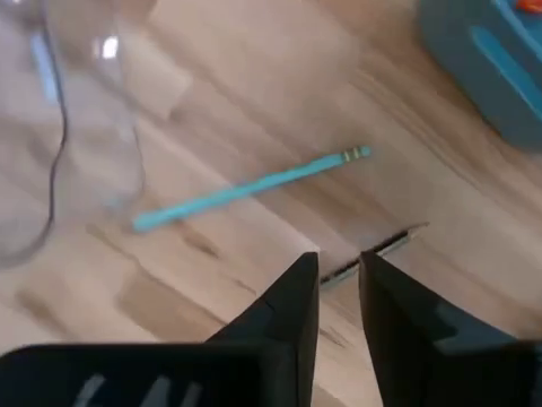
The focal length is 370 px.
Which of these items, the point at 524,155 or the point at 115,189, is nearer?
the point at 524,155

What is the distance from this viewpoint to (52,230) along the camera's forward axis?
291mm

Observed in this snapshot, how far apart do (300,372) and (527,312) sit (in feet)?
0.878

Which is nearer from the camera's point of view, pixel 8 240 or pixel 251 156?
pixel 251 156

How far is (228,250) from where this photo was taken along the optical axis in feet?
0.901

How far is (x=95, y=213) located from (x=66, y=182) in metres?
0.031

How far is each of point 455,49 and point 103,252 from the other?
0.277 meters

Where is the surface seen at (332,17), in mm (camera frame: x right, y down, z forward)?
(42, -127, 247)

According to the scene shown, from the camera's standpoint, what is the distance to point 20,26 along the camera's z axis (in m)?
0.276

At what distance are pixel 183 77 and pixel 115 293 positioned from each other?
0.553 feet

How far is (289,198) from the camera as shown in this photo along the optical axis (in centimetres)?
26.4

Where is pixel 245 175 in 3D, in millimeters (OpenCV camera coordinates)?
(-17, -20, 267)

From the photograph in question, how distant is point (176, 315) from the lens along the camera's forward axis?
28.6 cm

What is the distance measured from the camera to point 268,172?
26.4 centimetres

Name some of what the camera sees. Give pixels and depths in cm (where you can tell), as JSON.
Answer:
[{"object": "dark pen", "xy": [379, 249]}, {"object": "teal pencil", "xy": [245, 190], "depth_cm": 26.5}]

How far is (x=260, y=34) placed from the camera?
25.5 centimetres

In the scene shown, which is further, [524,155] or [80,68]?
[80,68]

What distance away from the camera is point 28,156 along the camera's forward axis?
286 mm
